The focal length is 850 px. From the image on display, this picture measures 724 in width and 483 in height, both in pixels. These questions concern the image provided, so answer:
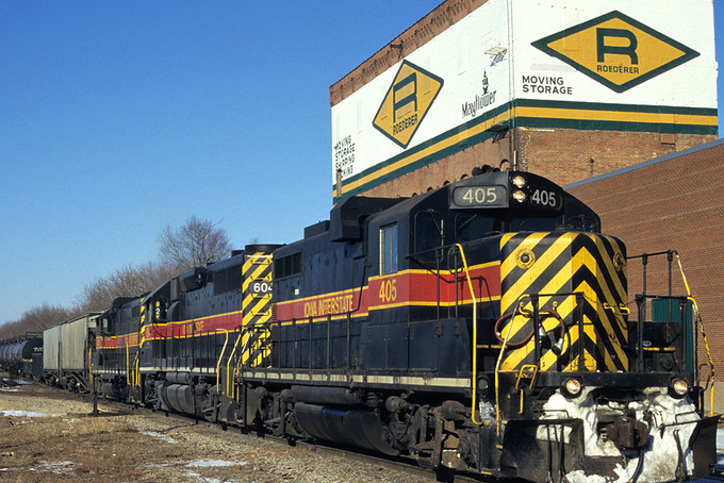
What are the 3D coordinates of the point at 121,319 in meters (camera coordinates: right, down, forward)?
(-8.07, 2.63, 28.33)

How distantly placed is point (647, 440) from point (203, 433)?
1041cm

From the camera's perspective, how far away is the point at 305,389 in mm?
13211

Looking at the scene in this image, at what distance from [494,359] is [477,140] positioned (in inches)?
933

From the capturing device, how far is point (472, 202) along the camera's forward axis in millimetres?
9549

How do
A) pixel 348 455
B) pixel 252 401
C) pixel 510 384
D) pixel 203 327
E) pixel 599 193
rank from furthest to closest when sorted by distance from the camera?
pixel 599 193 → pixel 203 327 → pixel 252 401 → pixel 348 455 → pixel 510 384

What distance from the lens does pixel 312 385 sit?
12970 millimetres

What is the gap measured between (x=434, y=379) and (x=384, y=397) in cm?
197

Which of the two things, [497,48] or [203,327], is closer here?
[203,327]

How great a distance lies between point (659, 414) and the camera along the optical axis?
27.6 ft

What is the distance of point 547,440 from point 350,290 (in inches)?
189

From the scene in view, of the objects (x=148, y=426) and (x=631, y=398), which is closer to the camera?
(x=631, y=398)

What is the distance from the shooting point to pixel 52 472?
11.0m

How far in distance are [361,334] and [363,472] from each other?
71.5 inches

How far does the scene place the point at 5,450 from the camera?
1402 centimetres

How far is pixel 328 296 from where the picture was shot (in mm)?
13056

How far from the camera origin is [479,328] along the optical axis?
8803mm

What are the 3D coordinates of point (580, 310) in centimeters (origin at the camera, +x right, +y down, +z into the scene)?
(220, 69, 857)

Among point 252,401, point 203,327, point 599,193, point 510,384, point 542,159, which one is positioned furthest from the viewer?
point 542,159

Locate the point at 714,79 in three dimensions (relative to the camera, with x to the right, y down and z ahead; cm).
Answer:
(1328, -611, 3200)

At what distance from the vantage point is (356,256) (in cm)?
1196

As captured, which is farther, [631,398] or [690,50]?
[690,50]

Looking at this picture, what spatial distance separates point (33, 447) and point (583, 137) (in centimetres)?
2251
